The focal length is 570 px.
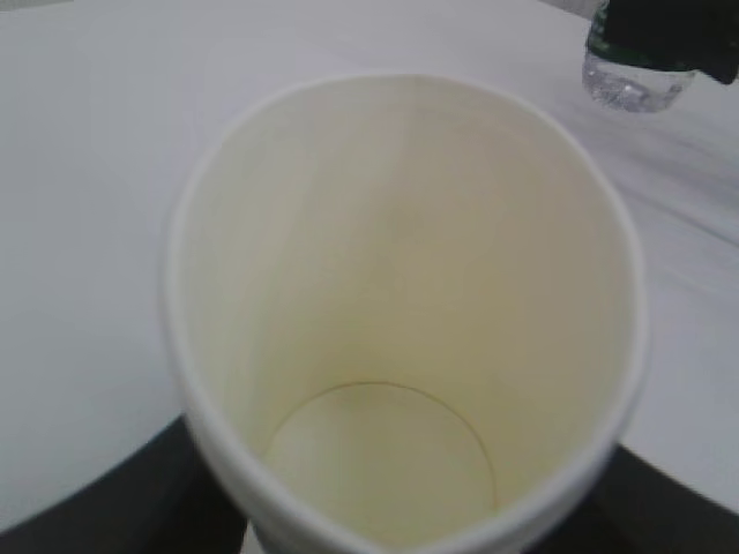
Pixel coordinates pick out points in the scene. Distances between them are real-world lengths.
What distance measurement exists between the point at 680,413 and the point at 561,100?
28.3 cm

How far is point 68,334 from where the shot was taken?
179 millimetres

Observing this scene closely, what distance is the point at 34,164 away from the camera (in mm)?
236

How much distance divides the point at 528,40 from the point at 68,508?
55.0cm

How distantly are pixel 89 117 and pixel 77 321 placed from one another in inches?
5.05

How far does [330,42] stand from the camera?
409 millimetres

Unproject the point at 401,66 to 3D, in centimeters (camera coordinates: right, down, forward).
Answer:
(2.3, -13.7, 40.8)

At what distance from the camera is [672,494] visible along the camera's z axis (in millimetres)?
69

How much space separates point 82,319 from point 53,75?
16.7 centimetres

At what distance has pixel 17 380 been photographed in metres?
0.16

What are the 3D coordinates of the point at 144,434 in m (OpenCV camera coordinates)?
(-0.063, 0.049, 0.160)

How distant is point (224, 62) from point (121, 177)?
0.13 m

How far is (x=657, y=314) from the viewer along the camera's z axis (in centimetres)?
25.3

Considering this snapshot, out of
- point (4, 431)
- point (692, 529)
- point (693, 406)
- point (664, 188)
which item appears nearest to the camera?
point (692, 529)

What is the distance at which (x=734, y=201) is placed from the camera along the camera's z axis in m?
0.36

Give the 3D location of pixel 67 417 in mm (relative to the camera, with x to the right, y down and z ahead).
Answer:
(-84, 44, 159)

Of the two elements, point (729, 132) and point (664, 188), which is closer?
point (664, 188)

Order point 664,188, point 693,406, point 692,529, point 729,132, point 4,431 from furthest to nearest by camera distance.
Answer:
point 729,132, point 664,188, point 693,406, point 4,431, point 692,529

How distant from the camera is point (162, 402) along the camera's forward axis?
16.9 cm

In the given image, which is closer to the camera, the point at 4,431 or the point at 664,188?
the point at 4,431

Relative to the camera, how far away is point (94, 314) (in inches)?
7.36

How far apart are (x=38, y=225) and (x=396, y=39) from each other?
1.044 ft
